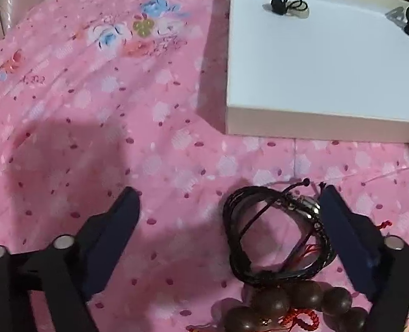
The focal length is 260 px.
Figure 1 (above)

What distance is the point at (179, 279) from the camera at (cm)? approx. 14.4 centimetres
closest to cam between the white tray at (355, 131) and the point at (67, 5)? the white tray at (355, 131)
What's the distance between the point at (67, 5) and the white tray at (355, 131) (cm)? approx. 40.0 centimetres
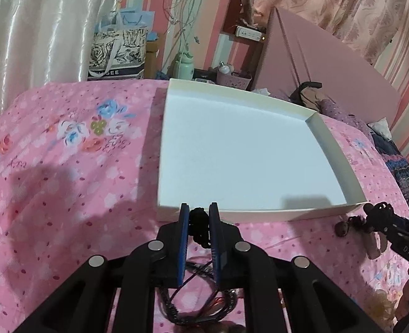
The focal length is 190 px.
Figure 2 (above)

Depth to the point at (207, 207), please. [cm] approx. 20.9 centimetres
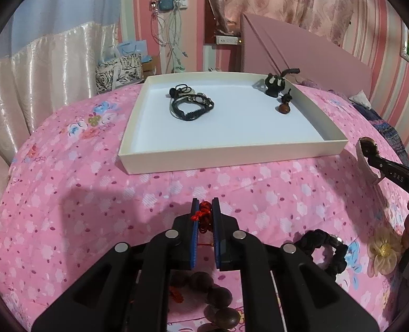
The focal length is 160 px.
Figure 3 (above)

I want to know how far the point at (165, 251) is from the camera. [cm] approx. 6.2 centimetres
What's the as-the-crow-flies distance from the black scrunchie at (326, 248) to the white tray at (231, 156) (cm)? approx. 14.8 centimetres
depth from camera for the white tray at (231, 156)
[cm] approx. 17.3 centimetres
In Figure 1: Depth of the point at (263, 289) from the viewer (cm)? approx. 13.3 centimetres
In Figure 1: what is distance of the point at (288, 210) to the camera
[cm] approx. 16.1 centimetres
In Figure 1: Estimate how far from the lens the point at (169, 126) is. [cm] approx. 19.3 centimetres
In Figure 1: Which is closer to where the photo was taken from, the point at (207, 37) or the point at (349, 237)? the point at (349, 237)
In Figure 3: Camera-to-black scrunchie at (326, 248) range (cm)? approx. 11.7 centimetres
